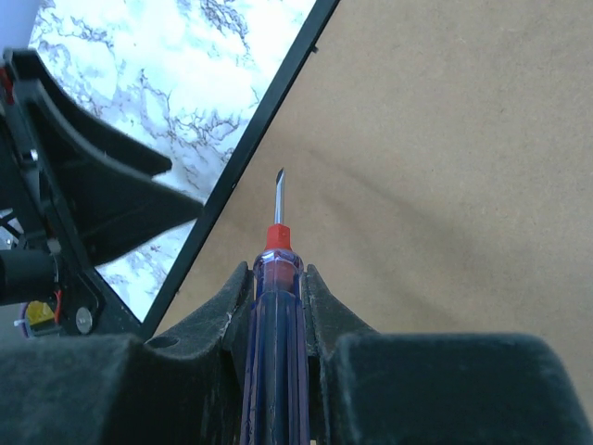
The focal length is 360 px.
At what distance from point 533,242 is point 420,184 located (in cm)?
7.0

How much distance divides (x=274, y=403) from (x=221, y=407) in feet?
0.094

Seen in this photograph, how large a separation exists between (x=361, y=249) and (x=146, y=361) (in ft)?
0.718

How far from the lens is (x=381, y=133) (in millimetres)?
242

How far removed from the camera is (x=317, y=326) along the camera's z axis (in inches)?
3.33

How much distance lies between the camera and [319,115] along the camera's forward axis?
264mm

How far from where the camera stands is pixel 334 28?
0.851ft

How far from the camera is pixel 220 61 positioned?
324mm

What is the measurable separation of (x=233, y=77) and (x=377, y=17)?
0.132m

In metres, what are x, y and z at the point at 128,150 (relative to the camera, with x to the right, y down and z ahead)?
(-0.132, -0.058, 0.279)

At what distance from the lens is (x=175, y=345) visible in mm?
70

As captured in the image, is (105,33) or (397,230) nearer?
(397,230)

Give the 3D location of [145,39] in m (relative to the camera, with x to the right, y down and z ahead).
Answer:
(-0.161, -0.194, 0.375)

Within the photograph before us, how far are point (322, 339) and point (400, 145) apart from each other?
187mm

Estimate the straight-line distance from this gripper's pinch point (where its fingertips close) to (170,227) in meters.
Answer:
0.122

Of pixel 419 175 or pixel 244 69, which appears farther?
pixel 244 69

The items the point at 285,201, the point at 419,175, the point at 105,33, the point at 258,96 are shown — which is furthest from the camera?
the point at 105,33

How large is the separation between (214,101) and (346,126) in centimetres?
13.8

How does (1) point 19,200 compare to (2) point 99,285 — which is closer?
(1) point 19,200

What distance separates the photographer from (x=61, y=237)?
0.190m

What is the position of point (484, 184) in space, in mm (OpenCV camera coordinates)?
(108, -24, 211)

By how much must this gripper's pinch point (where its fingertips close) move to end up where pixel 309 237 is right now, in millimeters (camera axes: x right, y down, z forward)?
(13, -10, 118)

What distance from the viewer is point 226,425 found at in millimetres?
71

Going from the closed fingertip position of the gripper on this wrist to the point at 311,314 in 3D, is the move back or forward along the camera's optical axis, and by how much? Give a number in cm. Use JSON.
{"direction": "back", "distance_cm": 5.6}

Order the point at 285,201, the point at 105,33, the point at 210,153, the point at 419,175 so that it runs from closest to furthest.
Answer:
the point at 419,175
the point at 285,201
the point at 210,153
the point at 105,33

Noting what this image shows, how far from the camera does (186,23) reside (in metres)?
0.346

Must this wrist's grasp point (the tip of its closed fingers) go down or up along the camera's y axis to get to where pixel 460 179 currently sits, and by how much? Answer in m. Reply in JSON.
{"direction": "up", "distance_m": 0.047}
